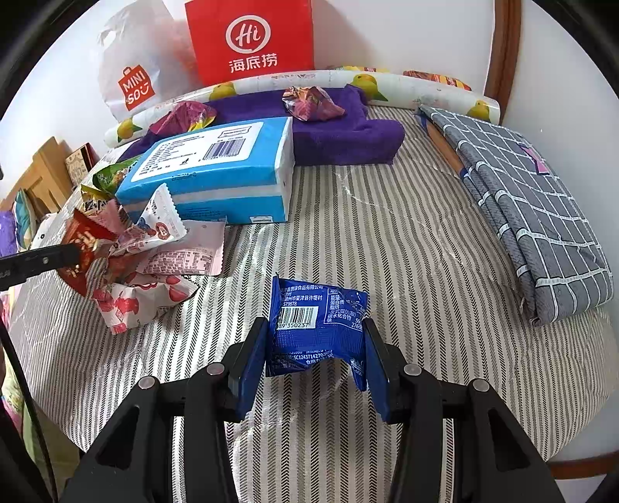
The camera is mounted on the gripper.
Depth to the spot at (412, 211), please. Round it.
roughly 19 centimetres
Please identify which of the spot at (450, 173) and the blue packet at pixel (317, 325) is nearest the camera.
the blue packet at pixel (317, 325)
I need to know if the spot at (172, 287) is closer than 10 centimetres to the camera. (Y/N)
N
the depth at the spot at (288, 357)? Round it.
roughly 10 centimetres
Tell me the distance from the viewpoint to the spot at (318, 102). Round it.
roughly 28 centimetres
